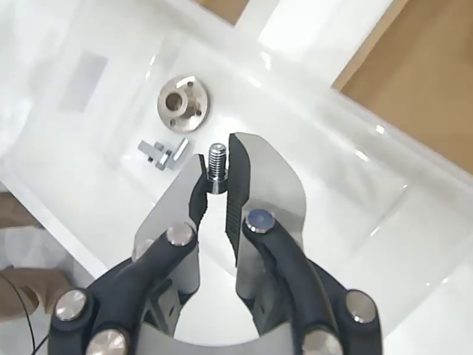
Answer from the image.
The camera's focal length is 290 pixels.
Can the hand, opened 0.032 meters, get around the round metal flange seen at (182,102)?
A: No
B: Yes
A
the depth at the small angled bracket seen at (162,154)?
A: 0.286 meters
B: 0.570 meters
A
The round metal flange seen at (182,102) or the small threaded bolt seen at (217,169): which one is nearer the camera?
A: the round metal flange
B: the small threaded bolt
B
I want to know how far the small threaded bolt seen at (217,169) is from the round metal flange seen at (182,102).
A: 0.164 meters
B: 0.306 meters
A
